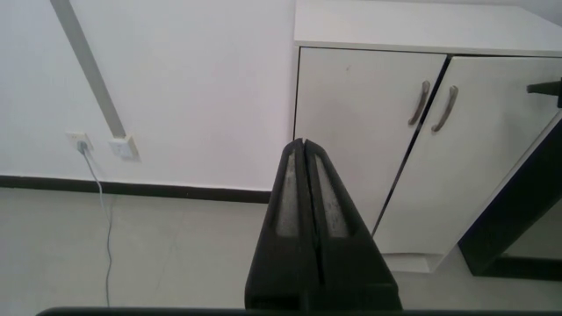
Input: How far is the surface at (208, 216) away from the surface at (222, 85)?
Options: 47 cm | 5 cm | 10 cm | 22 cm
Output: 47 cm
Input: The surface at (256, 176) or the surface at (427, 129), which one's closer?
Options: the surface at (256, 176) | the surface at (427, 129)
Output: the surface at (427, 129)
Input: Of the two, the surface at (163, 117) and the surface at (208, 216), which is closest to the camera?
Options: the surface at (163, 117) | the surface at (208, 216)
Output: the surface at (163, 117)
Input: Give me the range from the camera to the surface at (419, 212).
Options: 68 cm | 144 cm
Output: 68 cm
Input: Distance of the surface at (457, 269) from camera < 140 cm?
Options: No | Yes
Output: Yes
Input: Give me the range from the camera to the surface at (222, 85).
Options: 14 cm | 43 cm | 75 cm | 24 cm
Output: 75 cm
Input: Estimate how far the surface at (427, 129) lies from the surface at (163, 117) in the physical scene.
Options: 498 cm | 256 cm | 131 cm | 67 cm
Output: 67 cm
